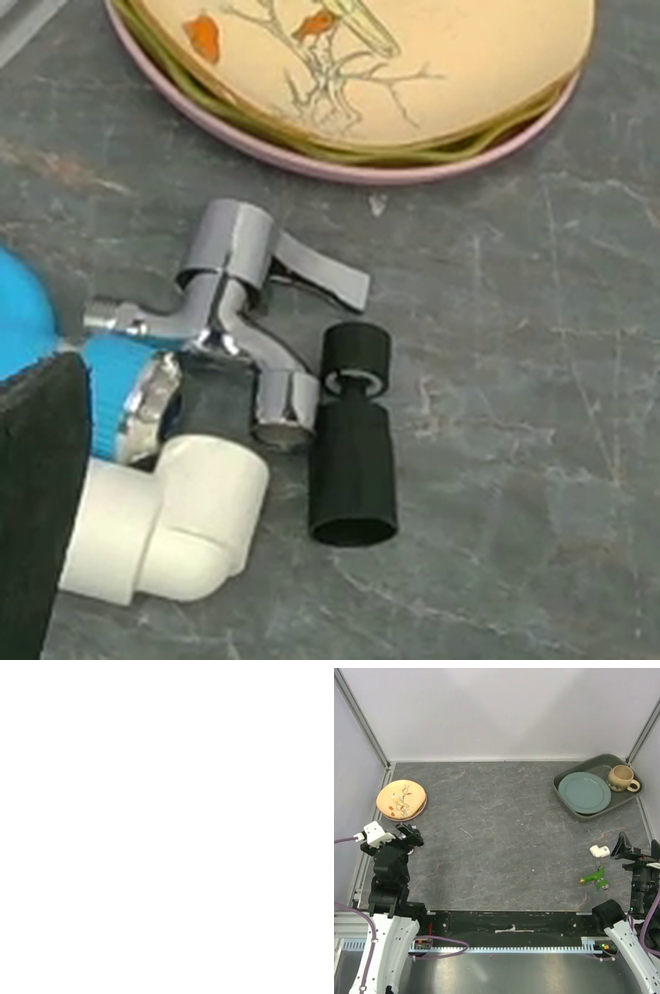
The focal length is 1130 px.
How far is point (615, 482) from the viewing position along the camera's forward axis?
1.290 ft

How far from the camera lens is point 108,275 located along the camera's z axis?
397 millimetres

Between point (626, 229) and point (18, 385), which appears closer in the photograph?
point (18, 385)

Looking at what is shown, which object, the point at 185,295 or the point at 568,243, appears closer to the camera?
the point at 185,295

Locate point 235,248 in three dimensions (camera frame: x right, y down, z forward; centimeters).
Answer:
(-3.1, -2.7, 37.5)

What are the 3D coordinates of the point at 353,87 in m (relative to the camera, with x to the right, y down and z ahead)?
(0.009, -0.090, 0.413)

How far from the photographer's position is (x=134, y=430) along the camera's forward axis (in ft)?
1.114

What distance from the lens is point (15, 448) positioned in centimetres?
12.7

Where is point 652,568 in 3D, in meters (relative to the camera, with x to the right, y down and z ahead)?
(0.109, 0.080, 0.381)

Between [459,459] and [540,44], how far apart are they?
0.167 m

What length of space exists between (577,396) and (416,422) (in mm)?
62

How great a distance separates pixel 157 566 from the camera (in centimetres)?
32.6

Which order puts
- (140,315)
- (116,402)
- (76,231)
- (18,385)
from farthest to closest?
1. (76,231)
2. (140,315)
3. (116,402)
4. (18,385)

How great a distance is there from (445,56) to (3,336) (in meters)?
0.195

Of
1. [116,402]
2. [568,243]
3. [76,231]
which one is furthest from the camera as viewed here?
[568,243]

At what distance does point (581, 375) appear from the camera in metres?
0.411

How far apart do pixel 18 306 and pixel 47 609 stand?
0.768ft

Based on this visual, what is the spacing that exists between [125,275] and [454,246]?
4.81 inches

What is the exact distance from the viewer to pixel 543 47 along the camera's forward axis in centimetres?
43.2

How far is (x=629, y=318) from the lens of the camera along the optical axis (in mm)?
426

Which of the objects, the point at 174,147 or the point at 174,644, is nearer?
the point at 174,644

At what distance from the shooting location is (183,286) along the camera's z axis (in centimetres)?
38.5

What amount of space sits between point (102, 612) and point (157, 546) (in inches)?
1.34
